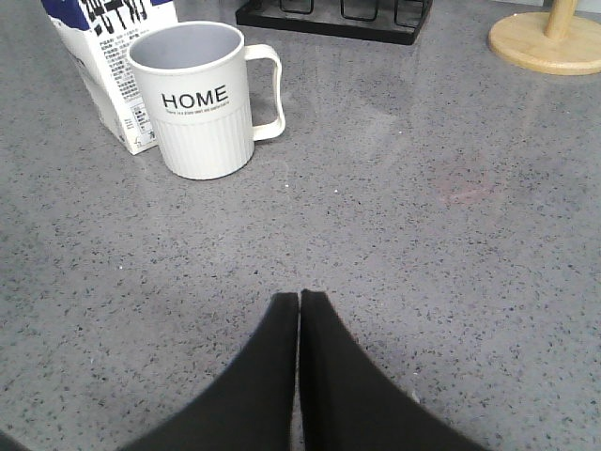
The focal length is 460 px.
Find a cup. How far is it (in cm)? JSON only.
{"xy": [211, 80], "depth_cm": 32.4}
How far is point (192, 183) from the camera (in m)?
0.376
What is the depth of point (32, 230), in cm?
34.3
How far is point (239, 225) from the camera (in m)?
0.342
